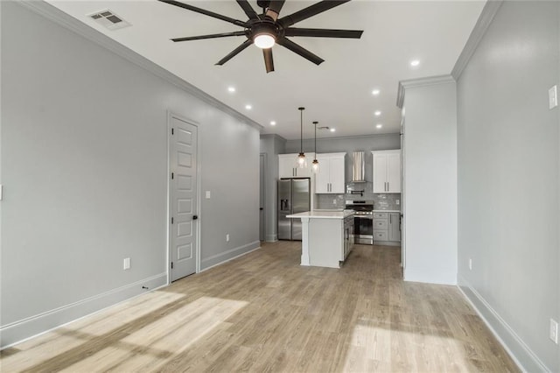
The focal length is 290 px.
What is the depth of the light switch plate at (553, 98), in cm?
170.2
